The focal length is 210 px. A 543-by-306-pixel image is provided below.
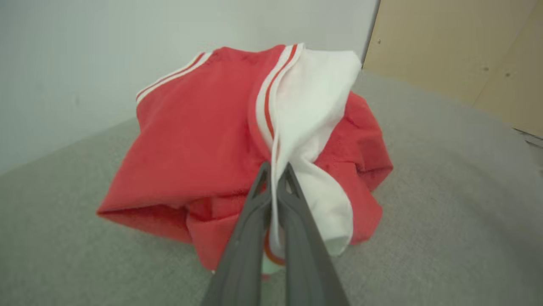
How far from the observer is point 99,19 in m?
0.31

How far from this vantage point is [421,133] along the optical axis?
305mm

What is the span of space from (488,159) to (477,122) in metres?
0.12

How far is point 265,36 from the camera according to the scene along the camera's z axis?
1.906 feet

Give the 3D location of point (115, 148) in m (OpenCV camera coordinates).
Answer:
(-0.182, -0.017, 0.235)

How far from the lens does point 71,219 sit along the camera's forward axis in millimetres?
158

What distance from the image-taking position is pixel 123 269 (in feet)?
0.44

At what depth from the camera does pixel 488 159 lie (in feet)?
0.90

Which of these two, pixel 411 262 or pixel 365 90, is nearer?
pixel 411 262

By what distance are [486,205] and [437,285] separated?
0.14 metres

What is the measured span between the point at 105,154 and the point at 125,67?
0.23 m

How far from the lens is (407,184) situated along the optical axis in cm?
21.9

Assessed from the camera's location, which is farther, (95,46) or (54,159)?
(95,46)

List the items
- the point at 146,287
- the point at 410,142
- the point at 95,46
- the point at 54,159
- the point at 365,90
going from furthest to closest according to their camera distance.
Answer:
the point at 365,90 → the point at 95,46 → the point at 410,142 → the point at 54,159 → the point at 146,287

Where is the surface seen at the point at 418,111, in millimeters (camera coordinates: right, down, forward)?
(268, -94, 367)

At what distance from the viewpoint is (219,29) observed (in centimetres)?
47.2

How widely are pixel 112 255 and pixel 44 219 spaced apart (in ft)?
0.25

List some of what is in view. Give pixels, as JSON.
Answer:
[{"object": "garment", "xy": [204, 140]}]
